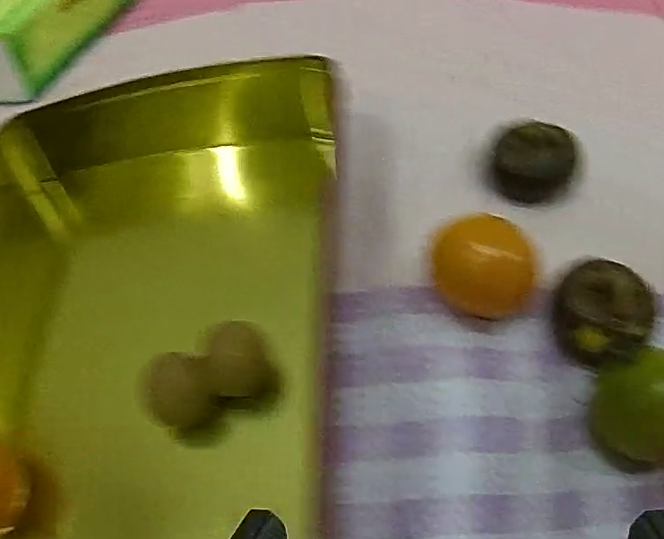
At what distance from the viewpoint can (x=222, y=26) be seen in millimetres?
353

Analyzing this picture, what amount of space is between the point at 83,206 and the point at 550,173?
22.1 centimetres

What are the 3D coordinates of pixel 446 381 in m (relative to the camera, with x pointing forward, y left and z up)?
(0.183, -0.039, -0.038)

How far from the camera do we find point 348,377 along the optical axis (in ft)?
0.624

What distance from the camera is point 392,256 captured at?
21.9 centimetres

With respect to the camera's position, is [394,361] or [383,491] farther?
[394,361]

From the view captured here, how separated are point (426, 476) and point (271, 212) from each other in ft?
0.425

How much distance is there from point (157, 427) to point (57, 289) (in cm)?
9.2

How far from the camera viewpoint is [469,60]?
296 millimetres

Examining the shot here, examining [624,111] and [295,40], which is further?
[295,40]

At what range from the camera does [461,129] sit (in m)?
0.261

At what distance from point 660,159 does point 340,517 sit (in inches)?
8.87

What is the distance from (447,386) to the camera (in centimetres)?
18.2

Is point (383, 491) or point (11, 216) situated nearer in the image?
point (383, 491)

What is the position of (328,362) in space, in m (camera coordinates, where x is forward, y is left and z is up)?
(0.192, 0.001, -0.032)

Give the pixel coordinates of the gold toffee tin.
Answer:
[319,267]

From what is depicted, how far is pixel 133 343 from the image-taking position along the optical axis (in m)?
0.211

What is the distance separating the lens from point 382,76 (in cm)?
29.3
